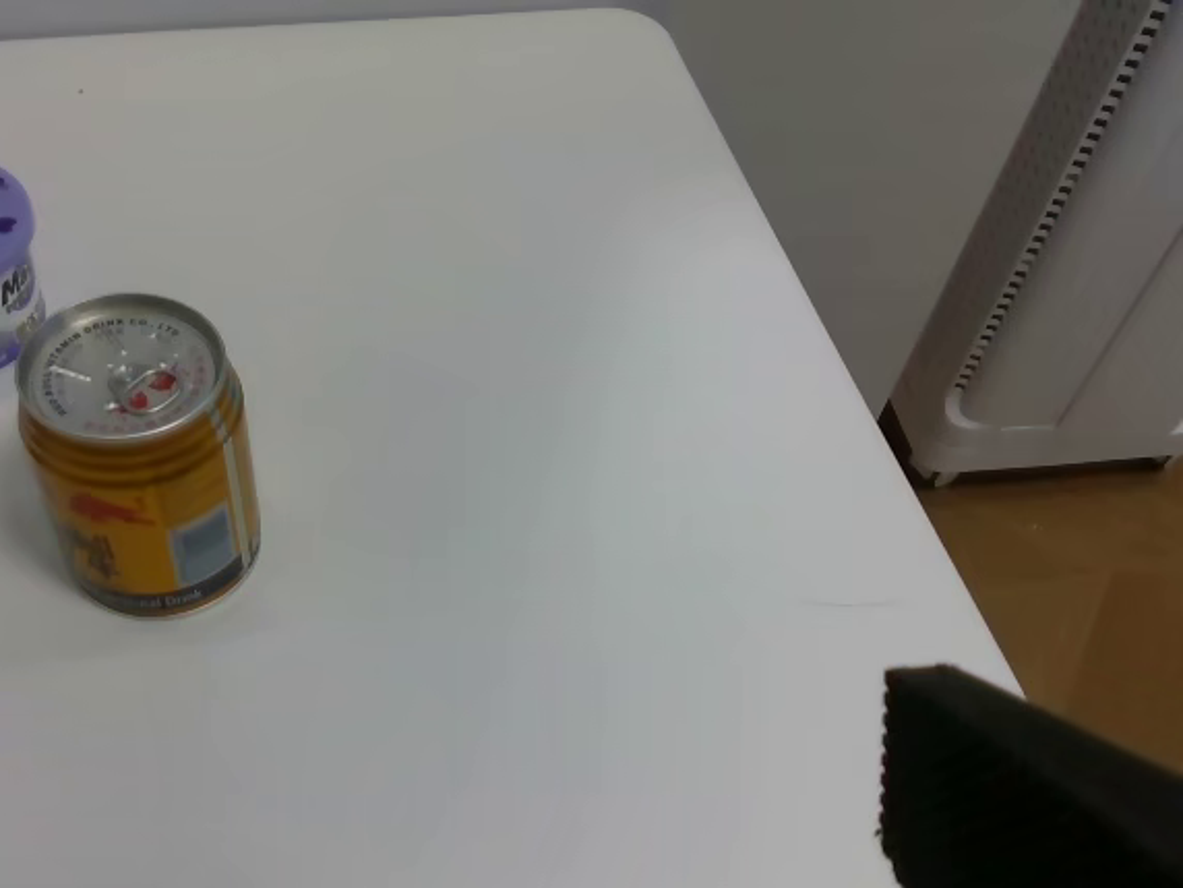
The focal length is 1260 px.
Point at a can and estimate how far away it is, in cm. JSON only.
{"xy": [133, 402], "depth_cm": 35.1}
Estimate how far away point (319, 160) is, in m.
0.569
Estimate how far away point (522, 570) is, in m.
0.436
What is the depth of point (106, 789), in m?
0.369
